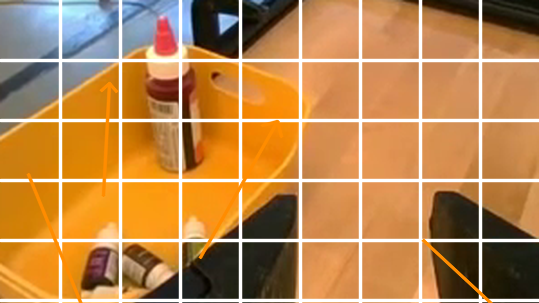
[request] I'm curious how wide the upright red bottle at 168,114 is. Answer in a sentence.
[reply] That'd be about 3.3cm.
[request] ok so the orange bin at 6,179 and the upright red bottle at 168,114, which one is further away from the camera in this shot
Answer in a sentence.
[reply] I'd go with the upright red bottle.
